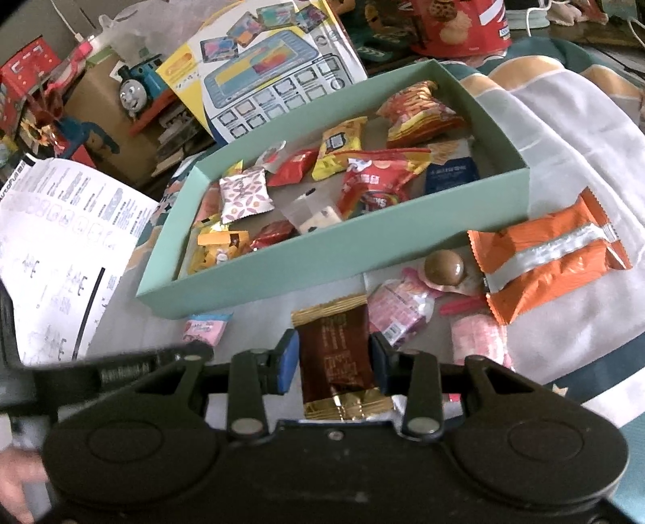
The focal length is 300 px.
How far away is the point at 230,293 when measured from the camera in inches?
10.39

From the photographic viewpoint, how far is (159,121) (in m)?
0.709

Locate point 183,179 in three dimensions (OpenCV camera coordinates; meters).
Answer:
(-0.323, -0.184, 0.562)

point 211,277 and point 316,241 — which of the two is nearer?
point 316,241

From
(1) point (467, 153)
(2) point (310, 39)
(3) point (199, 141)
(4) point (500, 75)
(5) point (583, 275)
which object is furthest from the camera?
(3) point (199, 141)

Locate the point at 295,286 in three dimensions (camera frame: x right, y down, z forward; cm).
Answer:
(-3.3, 1.8, 25.4)

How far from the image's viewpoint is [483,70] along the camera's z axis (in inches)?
12.69

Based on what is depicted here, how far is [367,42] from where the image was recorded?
467mm

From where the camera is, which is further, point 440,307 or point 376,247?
point 376,247

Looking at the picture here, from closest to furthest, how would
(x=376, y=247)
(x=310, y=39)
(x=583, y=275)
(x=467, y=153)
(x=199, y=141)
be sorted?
(x=583, y=275) < (x=376, y=247) < (x=467, y=153) < (x=310, y=39) < (x=199, y=141)

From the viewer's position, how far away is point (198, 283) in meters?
0.251

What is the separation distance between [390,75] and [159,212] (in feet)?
1.707

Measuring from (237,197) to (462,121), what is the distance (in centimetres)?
26.2

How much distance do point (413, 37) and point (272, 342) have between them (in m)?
0.514

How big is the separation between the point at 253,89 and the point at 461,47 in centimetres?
35.3

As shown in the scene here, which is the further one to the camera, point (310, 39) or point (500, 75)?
point (310, 39)

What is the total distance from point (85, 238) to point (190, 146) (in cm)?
35.2

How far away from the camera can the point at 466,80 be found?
320 millimetres

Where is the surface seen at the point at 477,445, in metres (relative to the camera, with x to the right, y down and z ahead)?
(0.028, 0.035, 0.046)

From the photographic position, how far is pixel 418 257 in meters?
0.220

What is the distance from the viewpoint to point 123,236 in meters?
0.533

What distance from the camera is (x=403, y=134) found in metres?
0.268

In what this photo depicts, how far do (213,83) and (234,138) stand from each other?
0.128 metres
